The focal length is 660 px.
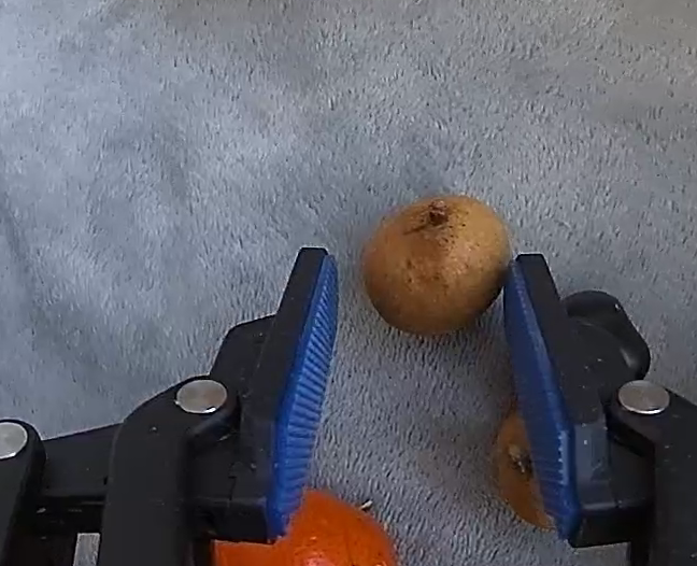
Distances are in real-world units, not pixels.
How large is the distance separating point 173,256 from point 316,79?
5.5 cm

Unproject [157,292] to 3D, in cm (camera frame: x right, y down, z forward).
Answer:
(-4.6, 0.4, 15.8)

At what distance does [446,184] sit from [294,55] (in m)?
0.048

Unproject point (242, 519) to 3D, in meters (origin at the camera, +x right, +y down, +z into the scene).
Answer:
(-0.013, 0.029, 0.075)

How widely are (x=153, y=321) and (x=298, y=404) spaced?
0.080 meters

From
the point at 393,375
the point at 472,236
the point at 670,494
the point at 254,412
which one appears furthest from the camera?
the point at 393,375

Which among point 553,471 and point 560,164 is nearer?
point 553,471

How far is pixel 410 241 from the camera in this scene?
0.407ft

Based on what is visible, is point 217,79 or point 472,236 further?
point 217,79

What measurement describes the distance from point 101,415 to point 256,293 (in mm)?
56

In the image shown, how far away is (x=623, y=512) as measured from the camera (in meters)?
0.069

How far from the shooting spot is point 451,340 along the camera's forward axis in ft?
0.469

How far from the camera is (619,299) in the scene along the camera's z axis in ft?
0.438

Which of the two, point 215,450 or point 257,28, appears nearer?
point 215,450

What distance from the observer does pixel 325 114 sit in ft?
0.485

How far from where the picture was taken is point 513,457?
125 millimetres

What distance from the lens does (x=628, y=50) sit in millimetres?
130

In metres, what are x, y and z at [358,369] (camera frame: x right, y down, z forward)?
(0.002, 0.019, 0.147)

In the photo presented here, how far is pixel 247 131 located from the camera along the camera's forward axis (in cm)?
15.2

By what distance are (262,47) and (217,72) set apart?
1.3 cm

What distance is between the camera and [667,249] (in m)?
0.130

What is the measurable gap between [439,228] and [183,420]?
0.062 m

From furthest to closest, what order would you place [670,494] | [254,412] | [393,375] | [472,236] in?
[393,375] > [472,236] > [254,412] > [670,494]
